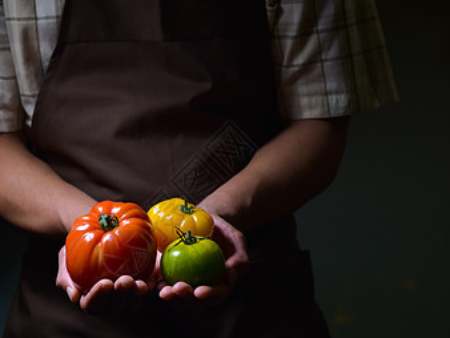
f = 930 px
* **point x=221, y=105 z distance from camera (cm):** 118.9
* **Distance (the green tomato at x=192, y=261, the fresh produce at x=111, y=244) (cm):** 9.6
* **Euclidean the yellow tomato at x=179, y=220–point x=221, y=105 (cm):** 17.7
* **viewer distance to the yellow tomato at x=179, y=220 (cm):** 110.4
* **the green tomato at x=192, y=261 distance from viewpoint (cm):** 103.3
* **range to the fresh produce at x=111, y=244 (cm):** 105.4
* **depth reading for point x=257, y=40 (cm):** 121.2
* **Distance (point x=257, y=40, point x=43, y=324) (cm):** 45.9
